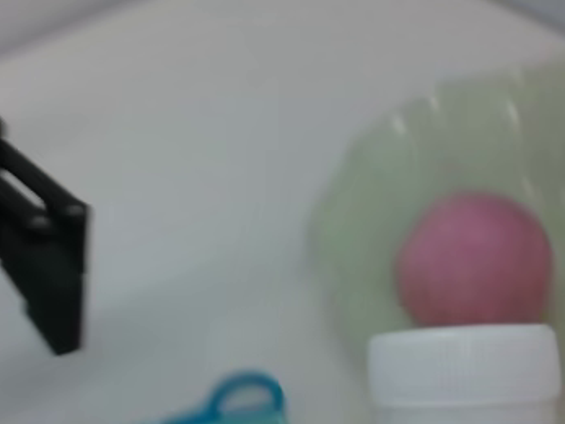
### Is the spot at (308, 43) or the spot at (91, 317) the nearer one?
the spot at (91, 317)

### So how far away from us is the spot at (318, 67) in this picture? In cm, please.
about 66.6 centimetres

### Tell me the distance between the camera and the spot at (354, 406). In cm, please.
about 42.5 centimetres

